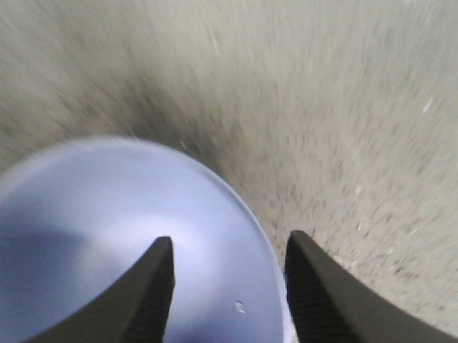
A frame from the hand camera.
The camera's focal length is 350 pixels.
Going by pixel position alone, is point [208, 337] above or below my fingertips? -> Below.
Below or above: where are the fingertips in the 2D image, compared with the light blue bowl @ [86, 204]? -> Below.
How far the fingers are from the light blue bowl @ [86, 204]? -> Around 11.3 centimetres.
